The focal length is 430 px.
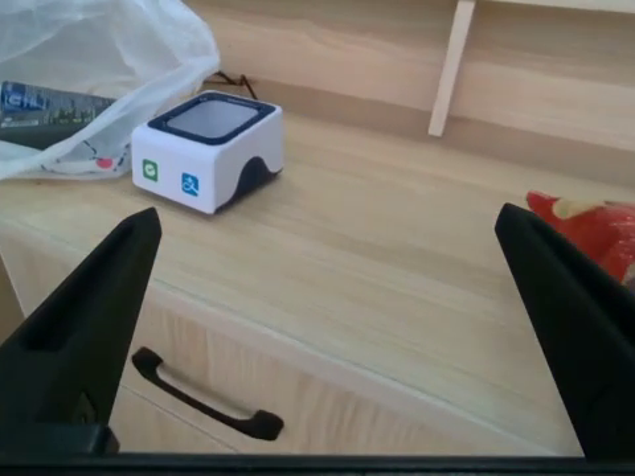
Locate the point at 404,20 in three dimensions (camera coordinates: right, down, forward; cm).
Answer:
(11.9, -30.3, 60.3)

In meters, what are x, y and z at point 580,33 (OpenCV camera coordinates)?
(0.307, -0.240, 0.516)

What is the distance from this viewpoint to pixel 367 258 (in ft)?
1.09

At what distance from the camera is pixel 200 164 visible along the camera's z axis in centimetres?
34.1

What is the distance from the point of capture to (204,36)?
492 mm

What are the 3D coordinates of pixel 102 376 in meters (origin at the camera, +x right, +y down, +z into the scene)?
(-0.042, 0.027, 0.082)

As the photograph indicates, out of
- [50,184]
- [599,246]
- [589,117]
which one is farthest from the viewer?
[589,117]

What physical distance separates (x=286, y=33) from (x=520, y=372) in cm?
61.5

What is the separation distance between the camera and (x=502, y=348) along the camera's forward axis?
26.6 cm

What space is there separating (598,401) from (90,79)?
2.266 ft

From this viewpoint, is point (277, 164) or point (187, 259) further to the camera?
point (277, 164)

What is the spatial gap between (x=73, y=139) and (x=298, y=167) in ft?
0.70

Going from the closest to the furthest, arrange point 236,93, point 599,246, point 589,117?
point 599,246 < point 589,117 < point 236,93

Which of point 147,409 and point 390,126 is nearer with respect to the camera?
point 147,409

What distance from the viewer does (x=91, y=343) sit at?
77mm

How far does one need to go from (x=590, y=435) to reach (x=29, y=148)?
1.510ft

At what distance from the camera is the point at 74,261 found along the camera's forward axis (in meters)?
0.32

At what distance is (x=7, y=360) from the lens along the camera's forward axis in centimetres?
6.8

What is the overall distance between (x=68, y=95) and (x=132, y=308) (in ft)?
1.68

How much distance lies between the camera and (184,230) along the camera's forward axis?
0.35m

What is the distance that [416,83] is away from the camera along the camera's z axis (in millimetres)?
640

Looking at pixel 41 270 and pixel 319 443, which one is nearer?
pixel 319 443

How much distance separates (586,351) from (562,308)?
0.01 meters
